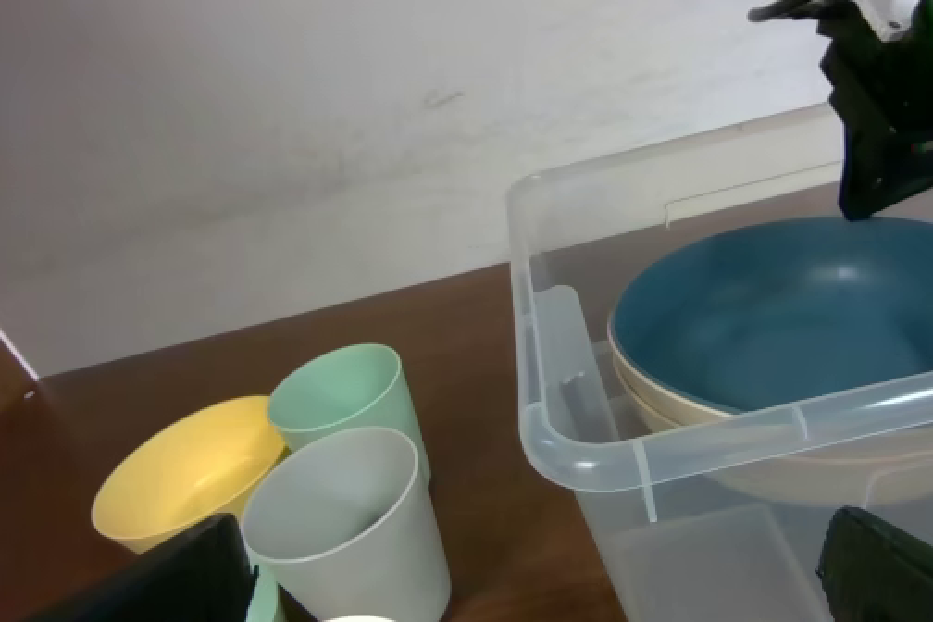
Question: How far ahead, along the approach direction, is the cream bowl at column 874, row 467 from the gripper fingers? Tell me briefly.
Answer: 7.7 cm or so.

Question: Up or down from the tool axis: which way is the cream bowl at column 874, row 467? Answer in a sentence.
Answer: It's down.

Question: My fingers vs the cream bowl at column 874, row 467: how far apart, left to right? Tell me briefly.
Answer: About 10.3 cm right.

